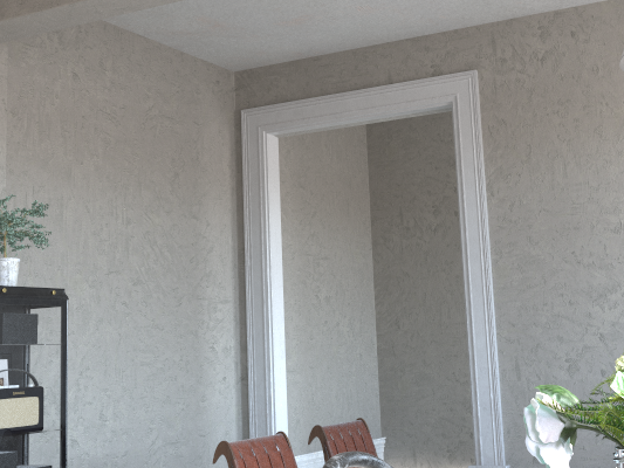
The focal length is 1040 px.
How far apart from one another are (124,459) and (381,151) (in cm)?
448

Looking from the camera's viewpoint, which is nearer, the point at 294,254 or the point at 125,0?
the point at 125,0

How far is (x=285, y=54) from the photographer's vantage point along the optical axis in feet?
25.4

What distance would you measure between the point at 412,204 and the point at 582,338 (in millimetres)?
3451

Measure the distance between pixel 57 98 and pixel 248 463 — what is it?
110 inches

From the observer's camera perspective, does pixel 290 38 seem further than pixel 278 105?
No

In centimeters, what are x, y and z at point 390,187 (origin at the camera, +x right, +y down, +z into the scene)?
(76, -45, 1001)

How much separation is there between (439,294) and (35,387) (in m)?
5.17

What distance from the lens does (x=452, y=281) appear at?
9621 millimetres

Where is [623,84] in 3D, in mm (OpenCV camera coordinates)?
(2032, -972, 6641)

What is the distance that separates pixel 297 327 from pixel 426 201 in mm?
1966

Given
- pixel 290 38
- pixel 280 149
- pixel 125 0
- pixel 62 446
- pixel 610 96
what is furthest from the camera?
pixel 280 149

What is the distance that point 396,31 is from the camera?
725 centimetres

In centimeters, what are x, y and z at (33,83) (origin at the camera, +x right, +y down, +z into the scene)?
(-166, -90, 620)

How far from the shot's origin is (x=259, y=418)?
7754 mm

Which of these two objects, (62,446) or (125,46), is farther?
(125,46)

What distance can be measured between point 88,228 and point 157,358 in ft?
3.47

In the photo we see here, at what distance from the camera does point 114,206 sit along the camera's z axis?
22.2 ft

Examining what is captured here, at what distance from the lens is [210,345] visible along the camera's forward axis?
7.57m

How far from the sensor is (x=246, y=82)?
809 cm

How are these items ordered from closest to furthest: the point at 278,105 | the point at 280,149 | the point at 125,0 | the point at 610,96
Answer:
1. the point at 125,0
2. the point at 610,96
3. the point at 278,105
4. the point at 280,149

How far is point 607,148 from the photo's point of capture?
6.66 metres

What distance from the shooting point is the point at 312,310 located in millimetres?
8921
